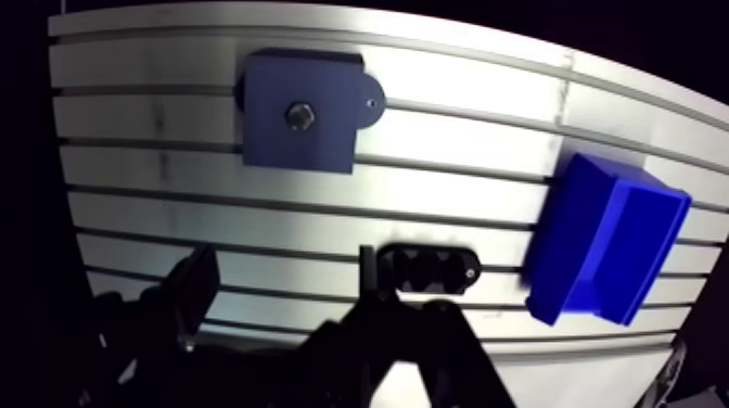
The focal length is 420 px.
Input: If the camera's axes are x right, y down, z forward, what are the coordinates of the bolt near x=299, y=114 relative to the camera, in cm?
Output: (-3.8, -6.3, 25.4)
